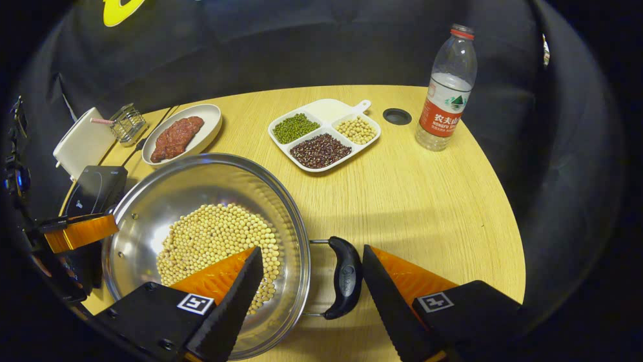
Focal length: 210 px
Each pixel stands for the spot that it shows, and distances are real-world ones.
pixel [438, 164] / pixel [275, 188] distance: 23.8 centimetres
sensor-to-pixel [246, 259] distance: 12.2 centimetres
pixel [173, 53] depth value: 36.3 centimetres
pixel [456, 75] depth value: 18.5 centimetres
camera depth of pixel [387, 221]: 23.1 centimetres
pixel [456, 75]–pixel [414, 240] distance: 23.3 centimetres
